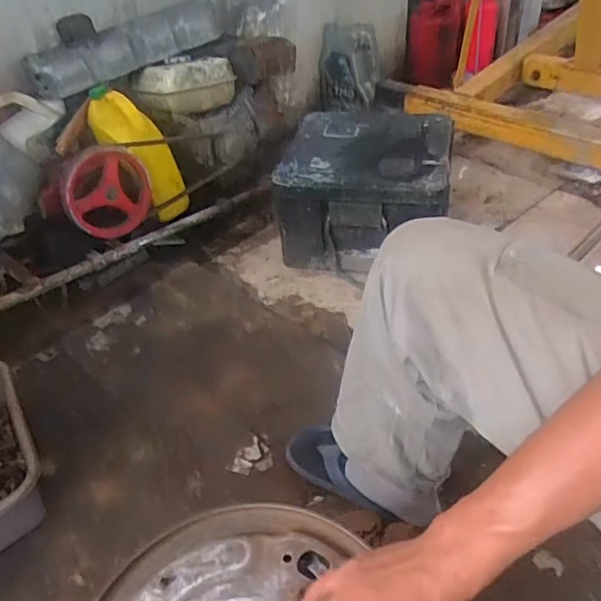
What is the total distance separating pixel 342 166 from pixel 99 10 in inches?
25.19

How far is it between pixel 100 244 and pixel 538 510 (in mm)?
1042

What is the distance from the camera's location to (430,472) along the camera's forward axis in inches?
27.04

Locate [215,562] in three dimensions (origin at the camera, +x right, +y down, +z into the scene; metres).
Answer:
(-0.079, 0.244, 0.523)

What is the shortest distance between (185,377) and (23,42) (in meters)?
0.775

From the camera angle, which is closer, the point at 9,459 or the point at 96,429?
the point at 9,459

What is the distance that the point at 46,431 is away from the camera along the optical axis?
97.5 centimetres

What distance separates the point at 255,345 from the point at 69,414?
37.0 cm

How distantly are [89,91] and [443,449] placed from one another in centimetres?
106.5

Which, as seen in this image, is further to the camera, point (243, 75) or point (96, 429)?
point (243, 75)

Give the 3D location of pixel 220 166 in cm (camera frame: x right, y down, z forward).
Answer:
(-19.4, -32.5, 136.7)

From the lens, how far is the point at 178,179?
4.262ft

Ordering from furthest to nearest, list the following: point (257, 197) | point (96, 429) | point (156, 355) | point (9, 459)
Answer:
point (257, 197), point (156, 355), point (96, 429), point (9, 459)

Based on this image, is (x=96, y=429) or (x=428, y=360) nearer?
(x=428, y=360)

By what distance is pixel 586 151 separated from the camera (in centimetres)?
133.7

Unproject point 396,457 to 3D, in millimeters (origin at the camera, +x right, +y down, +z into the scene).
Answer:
(113, 184, 659)

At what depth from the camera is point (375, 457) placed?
71.6cm

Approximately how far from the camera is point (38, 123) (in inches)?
48.11

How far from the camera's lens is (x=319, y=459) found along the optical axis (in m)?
0.869

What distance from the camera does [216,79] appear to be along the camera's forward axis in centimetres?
129.4

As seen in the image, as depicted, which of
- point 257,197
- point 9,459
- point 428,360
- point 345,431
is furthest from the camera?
point 257,197

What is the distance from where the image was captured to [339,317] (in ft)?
3.917

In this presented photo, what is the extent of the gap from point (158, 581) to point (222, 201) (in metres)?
1.038
